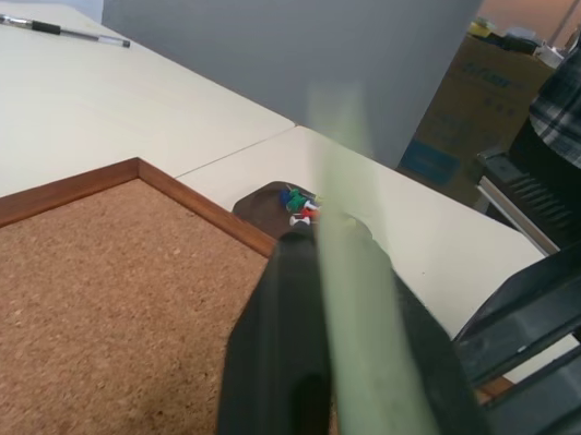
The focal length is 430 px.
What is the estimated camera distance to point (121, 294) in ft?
0.61

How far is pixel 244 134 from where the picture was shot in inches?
17.80

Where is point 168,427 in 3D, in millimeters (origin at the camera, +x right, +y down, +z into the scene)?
(-41, 71, 146)

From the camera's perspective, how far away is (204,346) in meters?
0.18

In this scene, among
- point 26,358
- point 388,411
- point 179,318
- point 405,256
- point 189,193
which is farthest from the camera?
point 405,256

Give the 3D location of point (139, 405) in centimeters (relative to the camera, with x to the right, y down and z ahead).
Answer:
(-5.2, 6.5, 14.8)

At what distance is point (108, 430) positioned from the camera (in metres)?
0.14

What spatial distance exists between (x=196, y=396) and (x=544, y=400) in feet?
0.38

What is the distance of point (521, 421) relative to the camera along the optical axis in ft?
0.27

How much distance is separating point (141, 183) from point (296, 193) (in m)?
0.12

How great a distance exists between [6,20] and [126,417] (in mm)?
534

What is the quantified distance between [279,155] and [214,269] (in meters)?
0.23

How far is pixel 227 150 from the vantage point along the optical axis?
15.77 inches

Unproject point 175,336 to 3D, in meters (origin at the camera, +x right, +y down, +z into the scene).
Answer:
(-0.048, 0.049, 0.179)

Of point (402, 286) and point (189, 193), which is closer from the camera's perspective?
point (402, 286)

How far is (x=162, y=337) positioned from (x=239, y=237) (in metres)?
0.09

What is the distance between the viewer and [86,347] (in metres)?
0.16

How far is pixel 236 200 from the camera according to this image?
325mm

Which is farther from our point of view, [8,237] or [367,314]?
[8,237]

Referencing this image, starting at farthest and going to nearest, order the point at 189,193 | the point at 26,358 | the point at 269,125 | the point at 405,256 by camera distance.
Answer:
the point at 269,125 > the point at 405,256 > the point at 189,193 > the point at 26,358

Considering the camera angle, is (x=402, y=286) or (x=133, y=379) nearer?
(x=402, y=286)

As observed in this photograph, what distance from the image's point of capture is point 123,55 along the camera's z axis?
21.63 inches

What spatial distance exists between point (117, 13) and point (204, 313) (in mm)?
769
